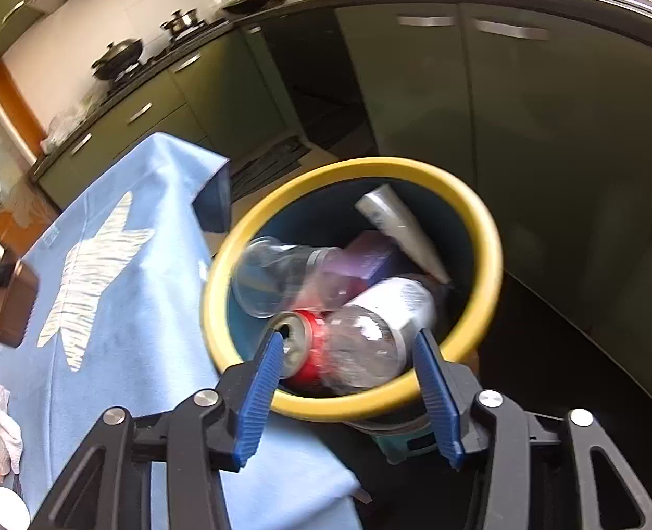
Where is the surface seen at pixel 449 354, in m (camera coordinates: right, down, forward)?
(0.067, 0.050, 0.163)

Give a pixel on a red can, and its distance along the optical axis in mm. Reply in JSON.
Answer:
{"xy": [306, 334], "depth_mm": 238}

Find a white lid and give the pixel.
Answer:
[7, 509]

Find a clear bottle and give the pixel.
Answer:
(377,324)

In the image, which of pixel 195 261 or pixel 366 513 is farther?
pixel 366 513

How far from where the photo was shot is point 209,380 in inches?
7.60

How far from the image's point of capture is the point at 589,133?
0.326m

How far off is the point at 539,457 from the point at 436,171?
240 millimetres

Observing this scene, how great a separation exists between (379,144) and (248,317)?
32.69 inches

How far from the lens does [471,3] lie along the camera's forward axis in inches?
13.52

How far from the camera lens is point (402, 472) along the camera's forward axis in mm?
643

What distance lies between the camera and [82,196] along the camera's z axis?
40.1cm

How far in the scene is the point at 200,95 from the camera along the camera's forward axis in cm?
134.5

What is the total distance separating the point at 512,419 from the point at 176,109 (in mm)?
1688

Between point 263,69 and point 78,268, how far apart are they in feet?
4.685

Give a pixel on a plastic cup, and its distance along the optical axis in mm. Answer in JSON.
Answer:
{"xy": [267, 276], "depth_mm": 275}

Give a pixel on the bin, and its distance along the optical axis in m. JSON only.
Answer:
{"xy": [486, 250], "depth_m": 0.193}

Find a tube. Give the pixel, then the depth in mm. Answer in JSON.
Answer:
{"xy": [398, 224], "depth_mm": 286}

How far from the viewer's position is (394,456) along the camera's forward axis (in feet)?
2.046

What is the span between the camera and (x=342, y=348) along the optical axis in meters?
0.208

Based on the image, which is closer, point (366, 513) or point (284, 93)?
point (366, 513)

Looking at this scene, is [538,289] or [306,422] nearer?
[306,422]

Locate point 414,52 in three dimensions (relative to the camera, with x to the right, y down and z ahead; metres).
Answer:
(0.178, -0.443, 0.544)
